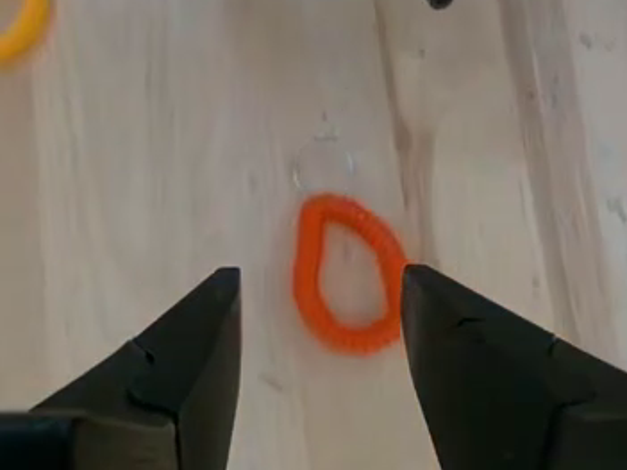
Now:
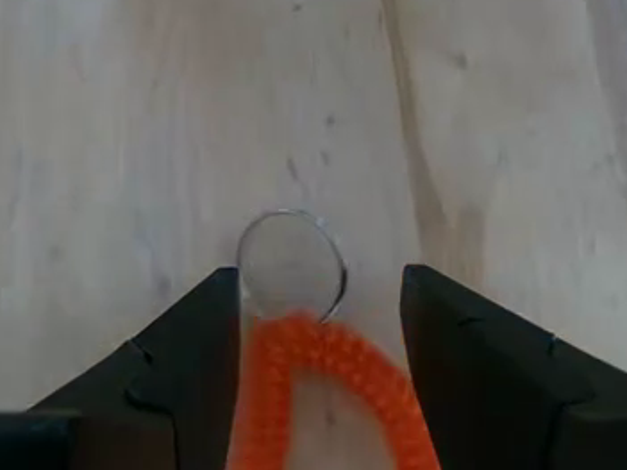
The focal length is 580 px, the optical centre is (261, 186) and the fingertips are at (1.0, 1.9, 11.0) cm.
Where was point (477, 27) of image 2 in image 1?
[432, 30]
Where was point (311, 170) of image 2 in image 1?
[335, 116]
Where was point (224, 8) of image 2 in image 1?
[284, 27]
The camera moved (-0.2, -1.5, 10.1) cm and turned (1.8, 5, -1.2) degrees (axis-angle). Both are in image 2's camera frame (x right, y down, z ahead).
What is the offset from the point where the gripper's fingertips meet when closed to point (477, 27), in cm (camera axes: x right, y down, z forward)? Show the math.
In image 1: (432, 30)
Lens distortion: small
Corrected for the turn = (432, 30) rotated by (-1.8, -5, 1.2) degrees = (380, 55)
Shift in x = 380 - 477 = -97 px
Pixels from centre = 380 - 261 = 119 px
Depth = (focal length × move right - pixels from centre × move ahead) / shift = (580 × (-0.2) - 119 × 10.1) / (-97) = (-116 - 1201.9) / (-97) = -1317.9 / (-97) = 13.6 cm
Right of the camera = (x - centre x) × depth / focal length = (477 - 261) × 13.6 / 580 = 5.1 cm
Down from the camera = (y - centre y) × depth / focal length = (27 - 186) × 13.6 / 580 = -3.7 cm
From the fingertips = (right, down, depth) - fingertips = (5.1, -3.7, 13.6) - (1.0, 1.9, 11.0) = (4.1, -5.6, 2.6) cm
Is that point where the fingertips would close? no
